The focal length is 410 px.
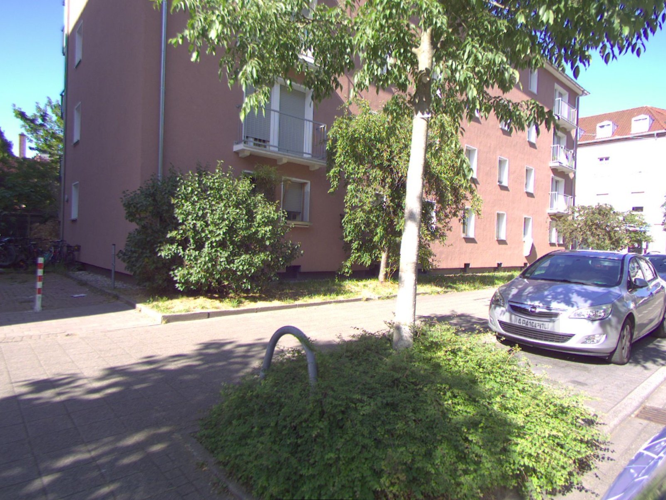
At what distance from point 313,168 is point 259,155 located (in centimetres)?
203

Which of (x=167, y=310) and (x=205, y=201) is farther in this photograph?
(x=205, y=201)

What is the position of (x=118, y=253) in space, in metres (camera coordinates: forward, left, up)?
(8.55, 4.50, -0.07)

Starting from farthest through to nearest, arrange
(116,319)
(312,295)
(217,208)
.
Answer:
(312,295) → (217,208) → (116,319)

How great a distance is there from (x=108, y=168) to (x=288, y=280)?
604cm

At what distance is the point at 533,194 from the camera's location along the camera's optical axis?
24.3 metres

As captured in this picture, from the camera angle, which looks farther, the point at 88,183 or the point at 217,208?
the point at 88,183

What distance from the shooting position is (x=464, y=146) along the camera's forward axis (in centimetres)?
383

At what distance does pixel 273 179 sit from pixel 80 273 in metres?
6.78

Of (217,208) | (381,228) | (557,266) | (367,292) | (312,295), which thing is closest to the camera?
(557,266)

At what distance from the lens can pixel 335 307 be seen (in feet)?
28.6

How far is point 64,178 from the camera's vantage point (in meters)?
16.5

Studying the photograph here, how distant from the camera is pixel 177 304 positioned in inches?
302

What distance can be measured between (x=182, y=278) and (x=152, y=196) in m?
1.72

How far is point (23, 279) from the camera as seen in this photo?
37.1ft

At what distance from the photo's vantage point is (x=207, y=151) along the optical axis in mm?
10644

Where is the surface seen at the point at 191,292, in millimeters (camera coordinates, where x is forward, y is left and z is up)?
(8935, 3082, -888)

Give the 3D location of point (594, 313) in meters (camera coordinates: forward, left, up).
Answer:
(5.58, -3.46, -0.80)

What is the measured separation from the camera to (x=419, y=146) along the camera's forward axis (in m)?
3.58

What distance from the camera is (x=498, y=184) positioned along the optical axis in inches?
844

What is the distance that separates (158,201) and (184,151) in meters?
2.39

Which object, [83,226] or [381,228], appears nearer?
[381,228]

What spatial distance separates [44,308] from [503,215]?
2098 cm
